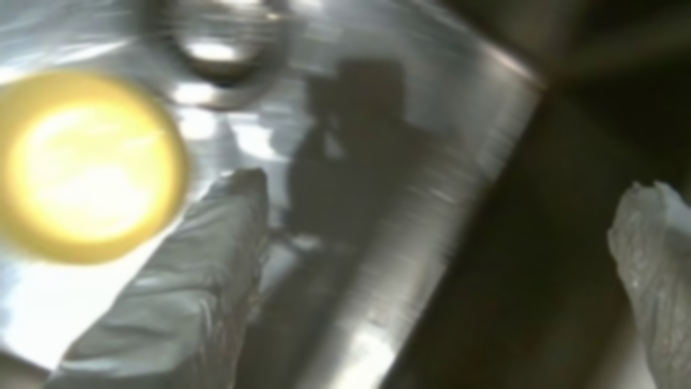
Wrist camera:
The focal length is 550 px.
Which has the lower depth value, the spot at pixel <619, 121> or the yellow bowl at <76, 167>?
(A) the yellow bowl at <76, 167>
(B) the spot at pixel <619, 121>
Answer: B
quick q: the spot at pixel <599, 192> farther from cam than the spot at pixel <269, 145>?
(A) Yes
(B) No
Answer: B
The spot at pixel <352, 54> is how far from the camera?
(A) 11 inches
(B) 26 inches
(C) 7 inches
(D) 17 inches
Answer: D
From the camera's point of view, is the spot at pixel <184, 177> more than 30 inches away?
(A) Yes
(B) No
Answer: B
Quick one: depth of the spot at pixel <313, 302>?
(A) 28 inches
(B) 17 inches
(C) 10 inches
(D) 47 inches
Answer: B
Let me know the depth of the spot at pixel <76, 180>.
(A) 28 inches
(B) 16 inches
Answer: B
